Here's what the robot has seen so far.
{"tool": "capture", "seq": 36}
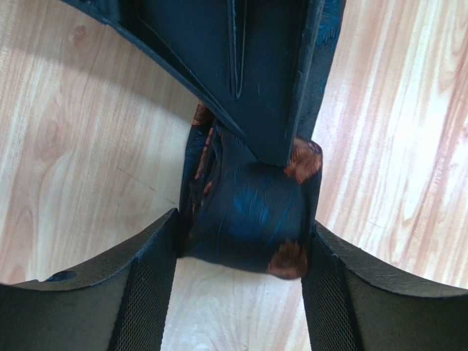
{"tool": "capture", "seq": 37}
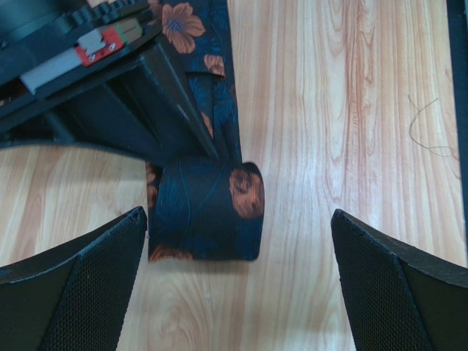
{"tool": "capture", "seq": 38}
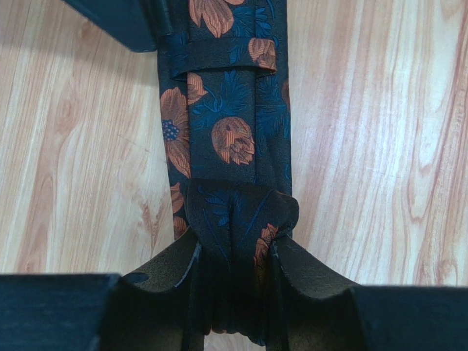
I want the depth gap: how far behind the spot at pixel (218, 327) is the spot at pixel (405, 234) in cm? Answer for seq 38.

by 3 centimetres

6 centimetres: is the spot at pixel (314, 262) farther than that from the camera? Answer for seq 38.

Yes

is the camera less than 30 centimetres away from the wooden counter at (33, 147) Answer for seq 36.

Yes

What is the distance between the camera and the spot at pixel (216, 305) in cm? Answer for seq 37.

Looks like 18 centimetres.

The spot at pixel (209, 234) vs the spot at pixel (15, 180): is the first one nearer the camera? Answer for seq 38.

Yes

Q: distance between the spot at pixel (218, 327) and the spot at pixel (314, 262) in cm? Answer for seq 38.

Around 5 centimetres.

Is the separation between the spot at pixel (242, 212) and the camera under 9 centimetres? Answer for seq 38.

No

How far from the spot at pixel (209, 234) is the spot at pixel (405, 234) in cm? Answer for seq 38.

Around 10 centimetres, point to point.

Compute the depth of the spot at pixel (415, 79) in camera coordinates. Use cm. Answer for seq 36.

Roughly 17 centimetres from the viewpoint.

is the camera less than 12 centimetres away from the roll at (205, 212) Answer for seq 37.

No

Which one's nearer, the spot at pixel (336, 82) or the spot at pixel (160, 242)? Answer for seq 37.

The spot at pixel (160, 242) is in front.

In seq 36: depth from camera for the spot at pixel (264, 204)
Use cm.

That's 11 centimetres.

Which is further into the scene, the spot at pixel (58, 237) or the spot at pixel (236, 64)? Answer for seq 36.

Farther: the spot at pixel (58, 237)

